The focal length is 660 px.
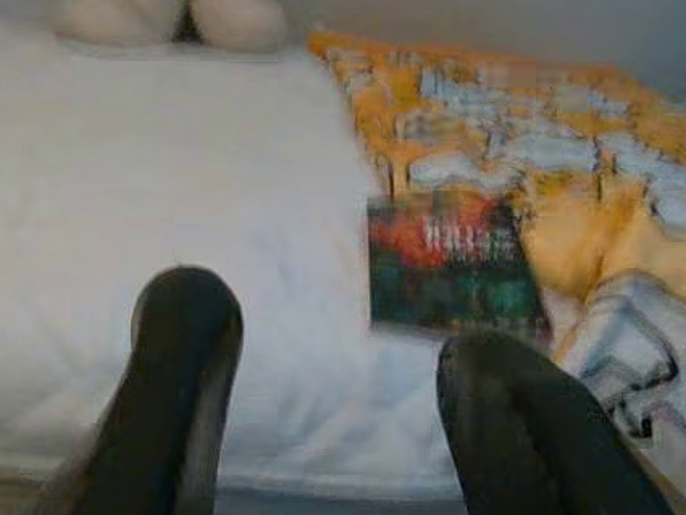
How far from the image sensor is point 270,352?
1.556ft

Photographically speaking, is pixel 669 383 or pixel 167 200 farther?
pixel 167 200

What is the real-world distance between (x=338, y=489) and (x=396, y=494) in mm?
39

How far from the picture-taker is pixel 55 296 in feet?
1.578

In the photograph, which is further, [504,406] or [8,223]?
[8,223]

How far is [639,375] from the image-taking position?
0.495 metres

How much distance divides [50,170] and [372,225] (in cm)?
35.1

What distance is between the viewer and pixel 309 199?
2.295 ft

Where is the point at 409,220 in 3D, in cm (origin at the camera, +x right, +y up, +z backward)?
(6.1, 3.4, -63.5)

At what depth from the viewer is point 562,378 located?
82 mm

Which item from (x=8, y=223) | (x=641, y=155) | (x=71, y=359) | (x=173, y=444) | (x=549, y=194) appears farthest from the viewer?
(x=641, y=155)

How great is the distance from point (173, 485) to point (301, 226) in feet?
1.898

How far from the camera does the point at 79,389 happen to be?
43.3 cm

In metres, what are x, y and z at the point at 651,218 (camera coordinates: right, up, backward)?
(0.255, 0.031, -0.579)

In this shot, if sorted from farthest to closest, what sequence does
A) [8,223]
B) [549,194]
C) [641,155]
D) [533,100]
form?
1. [533,100]
2. [641,155]
3. [549,194]
4. [8,223]

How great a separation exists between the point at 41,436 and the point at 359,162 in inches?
20.51

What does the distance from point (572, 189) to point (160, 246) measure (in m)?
0.505

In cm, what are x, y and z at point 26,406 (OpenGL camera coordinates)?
(-21.1, -9.9, -42.1)

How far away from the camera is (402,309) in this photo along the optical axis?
1.720ft

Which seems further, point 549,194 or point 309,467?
point 549,194

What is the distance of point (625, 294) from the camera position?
0.517 m

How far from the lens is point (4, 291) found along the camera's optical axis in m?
0.475

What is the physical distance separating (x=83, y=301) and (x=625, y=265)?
416 millimetres
